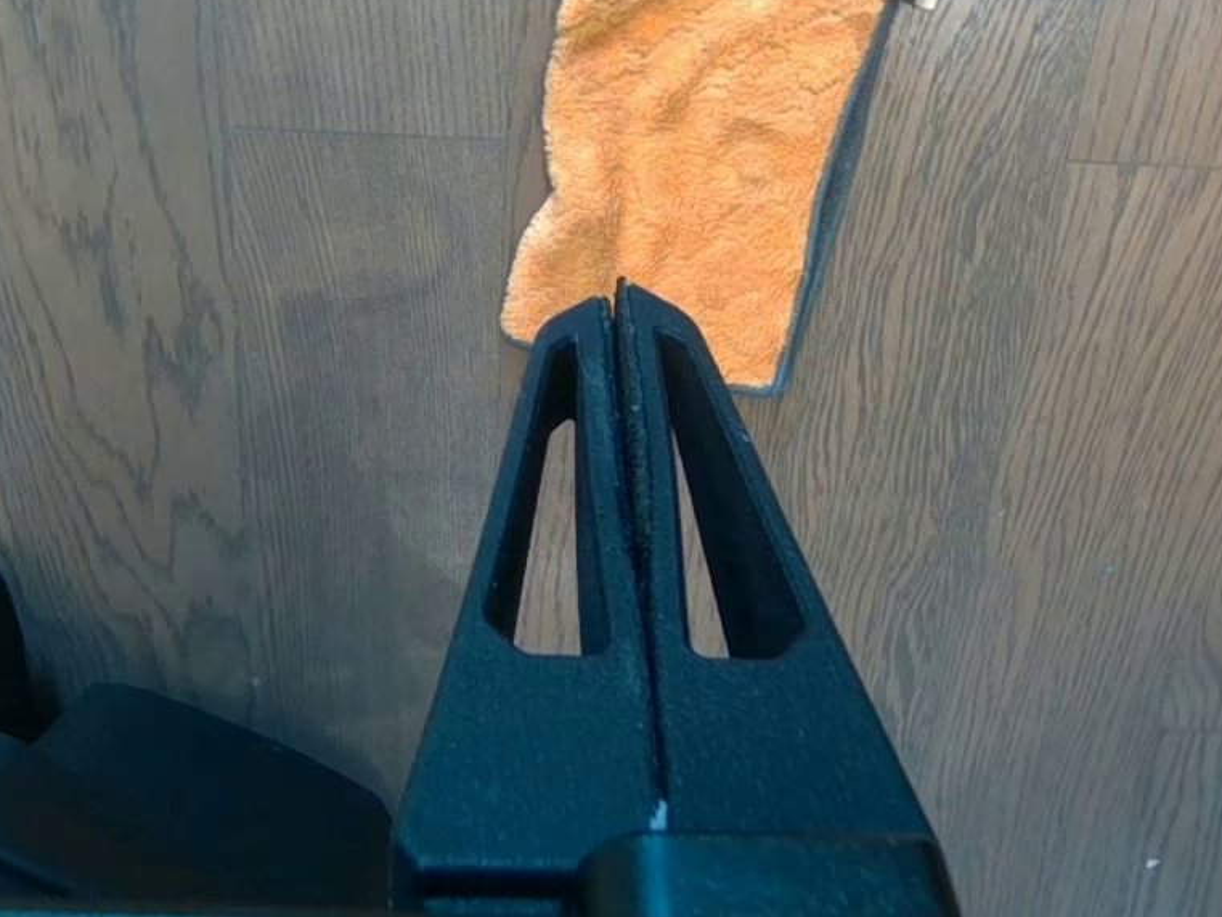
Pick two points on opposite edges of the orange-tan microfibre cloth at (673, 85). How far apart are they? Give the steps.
Real size ≈ 14.1 cm
Edges: (552, 51), (861, 138)
Size in the image = sqrt((861 - 552)^2 + (138 - 51)^2) = 321 px
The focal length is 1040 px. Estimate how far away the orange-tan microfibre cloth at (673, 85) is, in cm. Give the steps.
Distance from the camera = focal length * real size / size in the image = 1040 * 14.1 / 321 = 45.7 cm
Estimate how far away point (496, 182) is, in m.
0.47
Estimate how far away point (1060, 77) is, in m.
0.45
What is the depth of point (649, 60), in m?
0.44
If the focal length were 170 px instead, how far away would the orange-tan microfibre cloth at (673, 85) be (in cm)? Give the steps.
Distance from the camera = focal length * real size / size in the image = 170 * 14.1 / 321 = 7.5 cm
